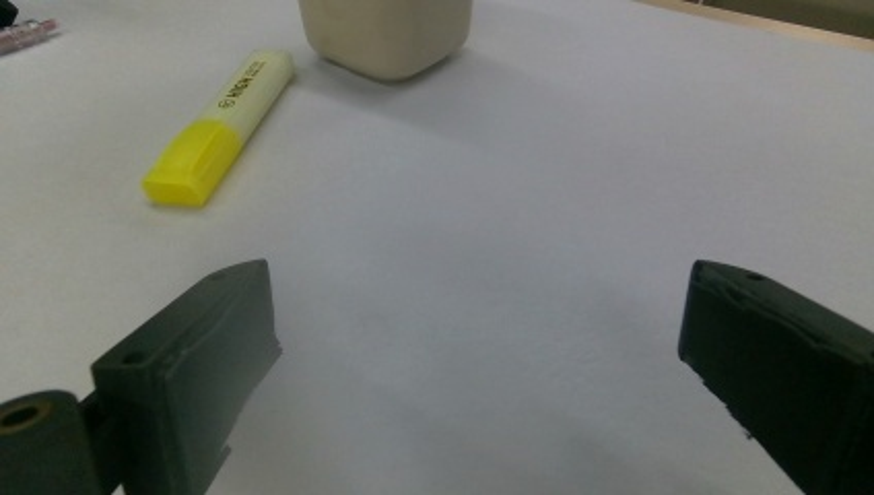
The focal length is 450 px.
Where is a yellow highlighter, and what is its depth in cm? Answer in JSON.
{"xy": [184, 178], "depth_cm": 17.1}
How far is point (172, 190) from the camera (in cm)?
17.2
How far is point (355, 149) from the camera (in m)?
0.208
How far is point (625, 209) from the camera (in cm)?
18.4
